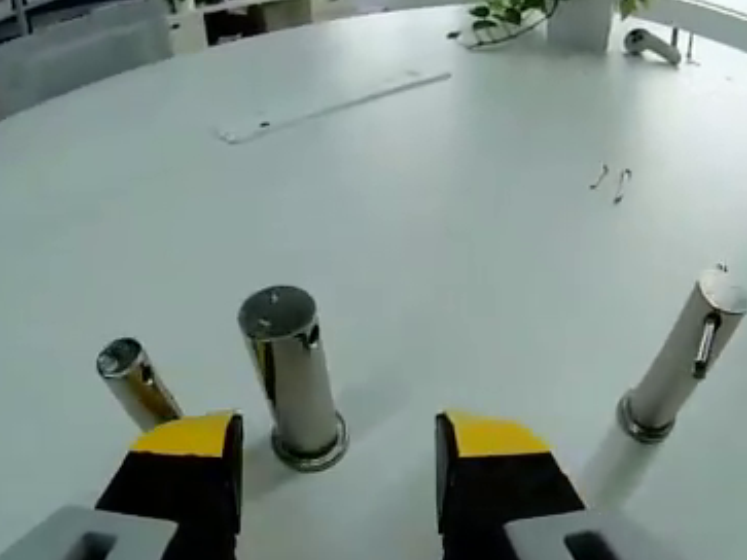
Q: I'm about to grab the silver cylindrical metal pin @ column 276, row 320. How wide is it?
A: Approx. 16 millimeters.
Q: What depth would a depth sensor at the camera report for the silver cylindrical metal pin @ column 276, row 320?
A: Approx. 102 millimeters.
